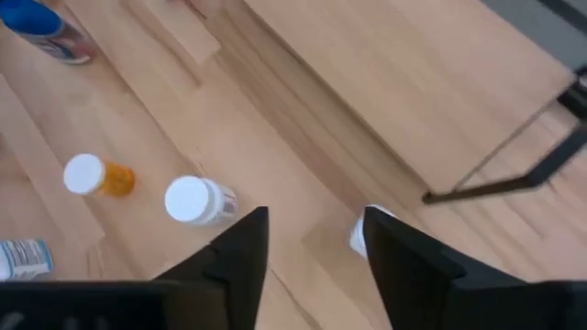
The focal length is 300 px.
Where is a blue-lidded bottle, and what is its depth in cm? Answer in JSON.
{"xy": [31, 19], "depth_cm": 35.4}
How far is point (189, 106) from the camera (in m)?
0.40
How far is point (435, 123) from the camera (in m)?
0.32
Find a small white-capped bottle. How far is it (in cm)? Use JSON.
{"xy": [200, 201], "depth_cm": 27.7}
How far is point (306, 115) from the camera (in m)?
0.38
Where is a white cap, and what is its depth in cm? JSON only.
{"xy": [84, 173], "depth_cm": 32.6}
